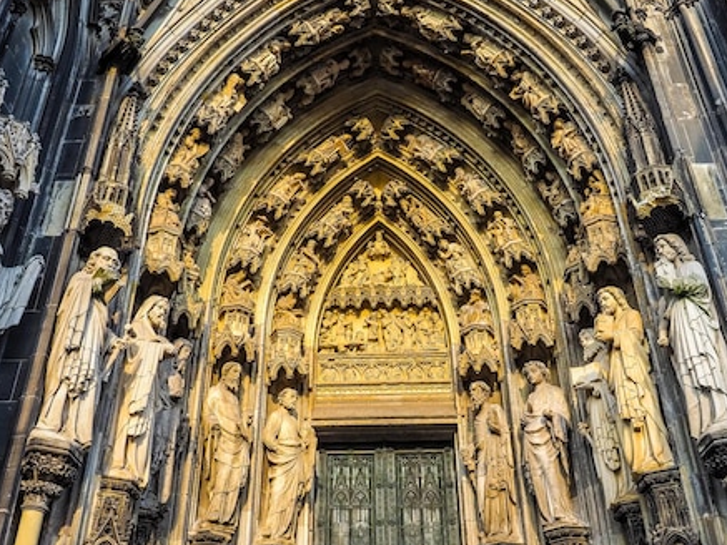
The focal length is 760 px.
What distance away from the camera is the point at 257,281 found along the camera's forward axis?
8919 mm

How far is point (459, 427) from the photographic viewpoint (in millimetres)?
8351

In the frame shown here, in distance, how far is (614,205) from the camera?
23.1ft

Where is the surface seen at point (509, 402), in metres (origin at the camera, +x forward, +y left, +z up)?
(8.00, -1.55, -1.38)

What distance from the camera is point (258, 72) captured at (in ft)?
27.5

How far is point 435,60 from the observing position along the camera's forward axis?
9.26 meters

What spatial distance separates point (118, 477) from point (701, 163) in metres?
5.30

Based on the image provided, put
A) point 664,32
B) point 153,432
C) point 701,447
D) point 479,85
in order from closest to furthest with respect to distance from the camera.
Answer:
point 701,447 < point 153,432 < point 664,32 < point 479,85

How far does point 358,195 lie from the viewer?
32.9ft

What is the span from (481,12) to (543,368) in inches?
155

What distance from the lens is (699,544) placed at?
17.2 feet

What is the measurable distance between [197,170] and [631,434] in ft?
16.3

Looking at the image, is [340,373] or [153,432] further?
[340,373]

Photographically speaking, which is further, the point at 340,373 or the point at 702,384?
the point at 340,373

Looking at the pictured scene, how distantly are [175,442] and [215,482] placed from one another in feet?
2.20

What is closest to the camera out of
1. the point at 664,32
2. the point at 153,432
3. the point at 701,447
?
the point at 701,447

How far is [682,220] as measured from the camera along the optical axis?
20.5 ft

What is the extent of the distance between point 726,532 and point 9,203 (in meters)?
5.36

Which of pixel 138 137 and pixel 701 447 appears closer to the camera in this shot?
pixel 701 447

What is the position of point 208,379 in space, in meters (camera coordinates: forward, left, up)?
(7.84, 1.61, -1.12)

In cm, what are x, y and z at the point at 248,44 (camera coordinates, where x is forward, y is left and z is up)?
(834, 124, 246)

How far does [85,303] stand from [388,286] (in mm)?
4719

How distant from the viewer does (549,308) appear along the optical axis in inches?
323
